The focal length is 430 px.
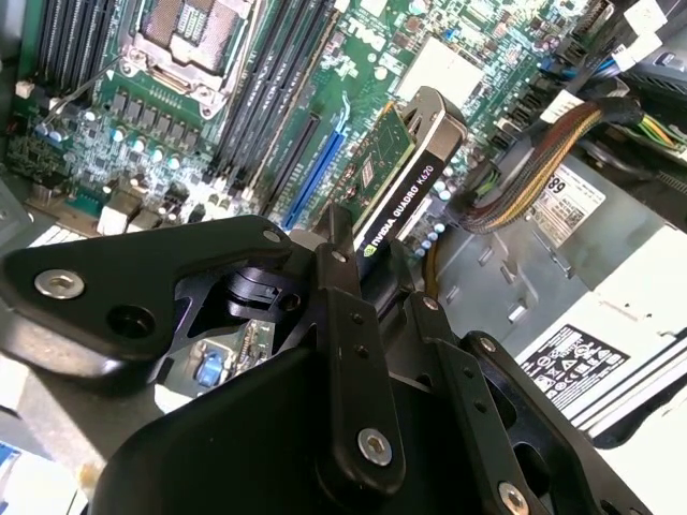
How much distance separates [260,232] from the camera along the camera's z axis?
10.8 centimetres

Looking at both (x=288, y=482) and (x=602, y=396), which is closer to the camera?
(x=288, y=482)

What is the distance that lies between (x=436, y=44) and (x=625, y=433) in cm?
91.7

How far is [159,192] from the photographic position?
32.8cm

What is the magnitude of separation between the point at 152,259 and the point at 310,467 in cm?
4.7

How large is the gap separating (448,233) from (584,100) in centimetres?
13.5

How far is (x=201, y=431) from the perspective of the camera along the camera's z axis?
0.198 feet

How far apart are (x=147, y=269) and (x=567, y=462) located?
0.09 meters

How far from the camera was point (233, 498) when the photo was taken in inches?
2.14

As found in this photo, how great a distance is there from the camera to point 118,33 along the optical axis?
270 millimetres

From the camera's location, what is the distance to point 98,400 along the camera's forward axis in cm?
6.3

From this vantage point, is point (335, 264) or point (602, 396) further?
point (602, 396)

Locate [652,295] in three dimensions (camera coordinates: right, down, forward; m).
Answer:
(0.156, 0.020, 0.211)

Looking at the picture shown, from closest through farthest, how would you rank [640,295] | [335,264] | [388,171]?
[335,264] < [388,171] < [640,295]

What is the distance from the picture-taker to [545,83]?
283mm

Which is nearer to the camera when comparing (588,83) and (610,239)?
(610,239)

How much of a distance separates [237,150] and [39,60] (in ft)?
0.45

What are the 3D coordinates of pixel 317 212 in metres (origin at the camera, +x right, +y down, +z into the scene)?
(-0.020, -0.035, 0.341)

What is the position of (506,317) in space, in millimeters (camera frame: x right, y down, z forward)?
(98, 36, 253)

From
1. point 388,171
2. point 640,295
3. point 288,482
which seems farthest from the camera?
point 640,295

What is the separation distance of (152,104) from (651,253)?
31.2 centimetres

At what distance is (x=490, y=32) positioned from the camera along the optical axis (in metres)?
0.28

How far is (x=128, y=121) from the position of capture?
0.30 m
